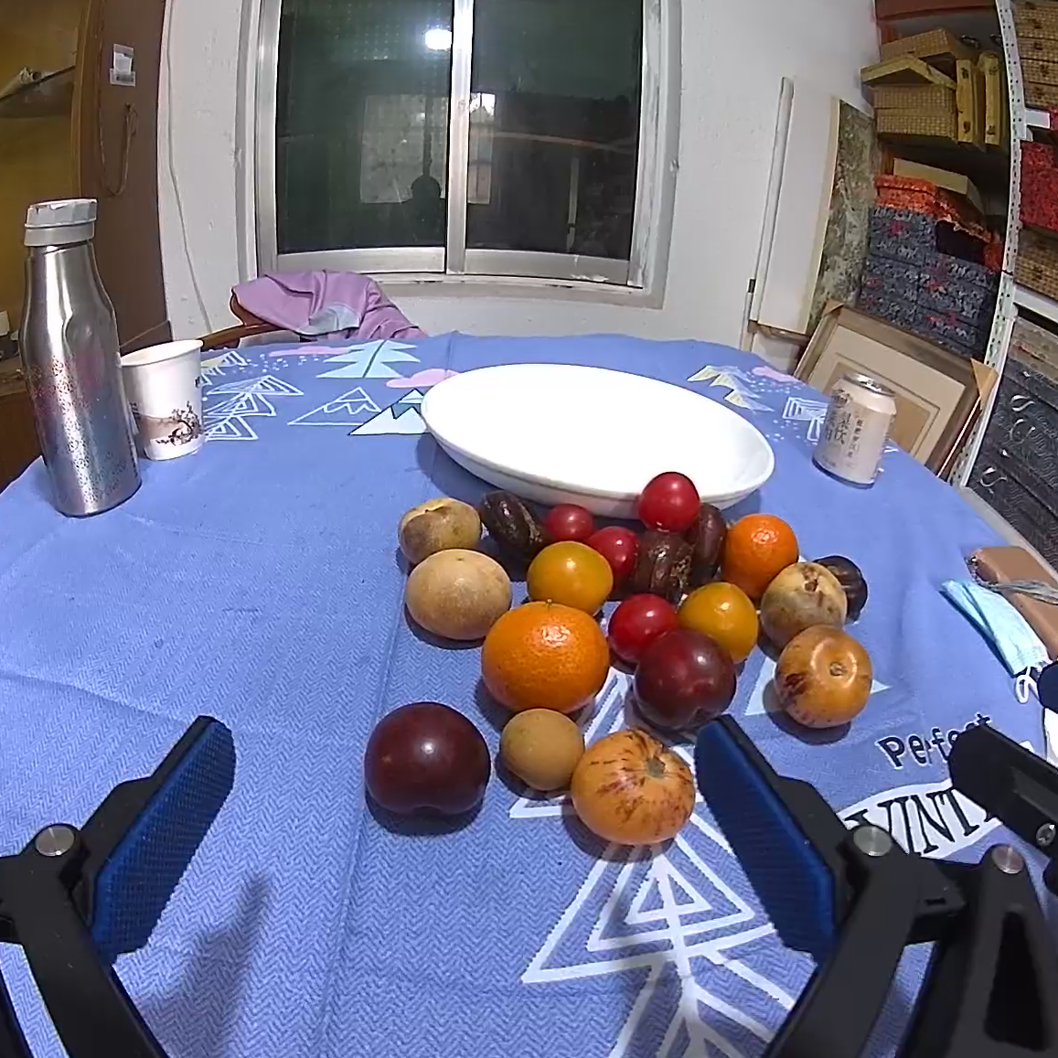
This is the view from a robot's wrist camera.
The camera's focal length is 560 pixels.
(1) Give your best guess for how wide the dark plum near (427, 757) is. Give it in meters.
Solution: It measures about 0.039 meters.
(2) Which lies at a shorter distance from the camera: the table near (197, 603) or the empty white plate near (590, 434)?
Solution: The table is nearer the lens.
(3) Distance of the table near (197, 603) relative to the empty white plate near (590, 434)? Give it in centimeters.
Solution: Close to 31.3 centimeters.
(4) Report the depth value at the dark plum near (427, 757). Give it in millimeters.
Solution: Maybe 160 millimeters.
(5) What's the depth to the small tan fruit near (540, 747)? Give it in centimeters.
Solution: Depth: 17.7 centimeters.
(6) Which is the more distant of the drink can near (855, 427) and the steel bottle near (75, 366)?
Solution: Probably the drink can.
